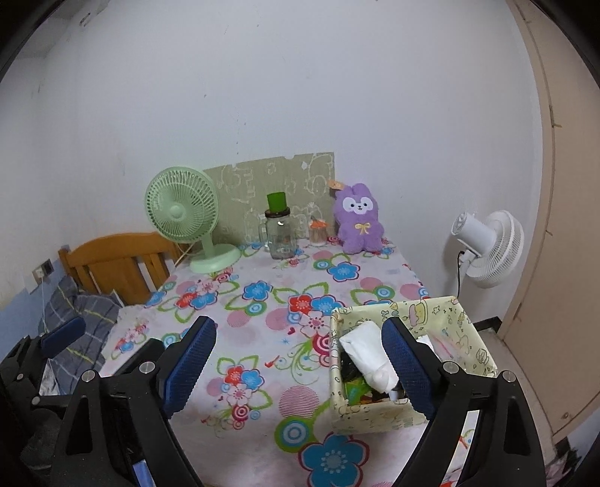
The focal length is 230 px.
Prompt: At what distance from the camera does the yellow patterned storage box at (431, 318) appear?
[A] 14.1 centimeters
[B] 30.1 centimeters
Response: B

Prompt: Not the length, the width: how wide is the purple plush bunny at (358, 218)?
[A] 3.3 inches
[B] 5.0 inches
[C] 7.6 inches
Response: B

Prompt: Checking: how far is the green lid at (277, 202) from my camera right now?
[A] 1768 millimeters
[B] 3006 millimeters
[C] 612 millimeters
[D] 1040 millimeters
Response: C

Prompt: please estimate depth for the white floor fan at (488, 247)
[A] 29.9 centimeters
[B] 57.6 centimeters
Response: B

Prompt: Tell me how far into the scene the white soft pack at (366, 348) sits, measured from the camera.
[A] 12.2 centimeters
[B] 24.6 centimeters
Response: B

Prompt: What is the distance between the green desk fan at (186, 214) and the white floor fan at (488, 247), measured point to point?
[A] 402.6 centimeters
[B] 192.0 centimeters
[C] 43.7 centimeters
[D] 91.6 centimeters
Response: D

